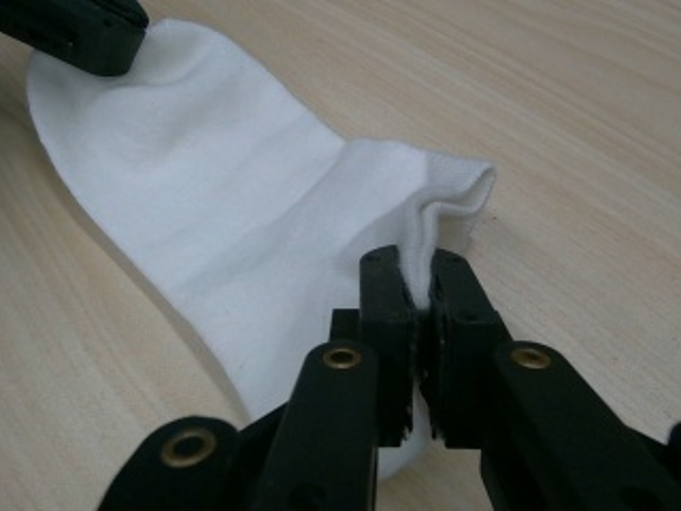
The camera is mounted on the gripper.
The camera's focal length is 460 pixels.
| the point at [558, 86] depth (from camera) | 17.3cm |
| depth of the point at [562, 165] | 15.7cm |
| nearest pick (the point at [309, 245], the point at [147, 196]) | the point at [309, 245] |
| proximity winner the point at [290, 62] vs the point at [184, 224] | the point at [184, 224] |
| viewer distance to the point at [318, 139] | 16.7cm |
